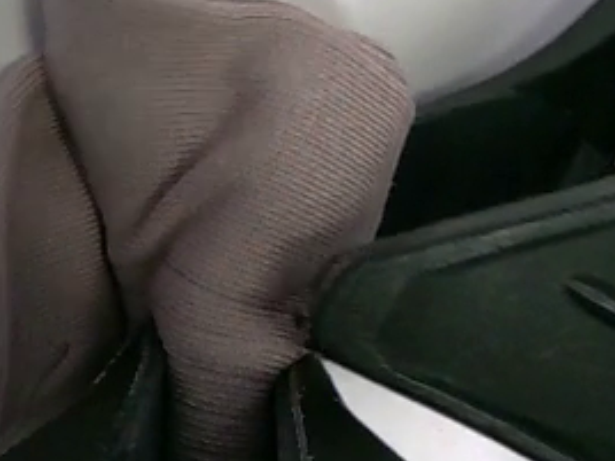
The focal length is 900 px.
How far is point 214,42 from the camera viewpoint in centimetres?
12.5

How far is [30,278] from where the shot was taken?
0.428 feet

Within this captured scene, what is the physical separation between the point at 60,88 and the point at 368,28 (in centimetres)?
7.1

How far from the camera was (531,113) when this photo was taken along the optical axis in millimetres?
183

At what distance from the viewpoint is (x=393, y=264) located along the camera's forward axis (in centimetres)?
11.6

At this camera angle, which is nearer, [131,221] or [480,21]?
[131,221]

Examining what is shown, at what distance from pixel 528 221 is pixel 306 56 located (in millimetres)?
38

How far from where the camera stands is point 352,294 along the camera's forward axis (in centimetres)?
11.5

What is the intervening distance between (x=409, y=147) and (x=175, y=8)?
0.214ft

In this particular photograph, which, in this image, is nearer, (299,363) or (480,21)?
(299,363)

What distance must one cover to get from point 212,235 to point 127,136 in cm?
1.9

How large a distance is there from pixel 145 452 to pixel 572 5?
17.4 cm

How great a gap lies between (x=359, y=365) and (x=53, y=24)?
0.064m

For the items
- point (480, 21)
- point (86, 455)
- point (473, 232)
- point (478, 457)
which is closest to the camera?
point (86, 455)

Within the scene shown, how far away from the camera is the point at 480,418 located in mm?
122

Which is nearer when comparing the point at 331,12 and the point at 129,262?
the point at 129,262

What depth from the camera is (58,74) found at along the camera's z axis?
0.421 ft

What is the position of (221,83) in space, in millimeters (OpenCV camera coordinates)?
(-12, -21, 126)

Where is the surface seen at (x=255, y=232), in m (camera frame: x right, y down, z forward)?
(-0.007, 0.000, 0.125)

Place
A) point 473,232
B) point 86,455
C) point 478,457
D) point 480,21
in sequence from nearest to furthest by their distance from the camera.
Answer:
point 86,455 < point 473,232 < point 480,21 < point 478,457

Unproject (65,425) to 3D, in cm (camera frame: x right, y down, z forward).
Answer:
(-2.7, 2.2, 9.8)

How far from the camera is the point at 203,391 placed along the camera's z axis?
0.123 meters

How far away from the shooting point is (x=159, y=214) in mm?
128
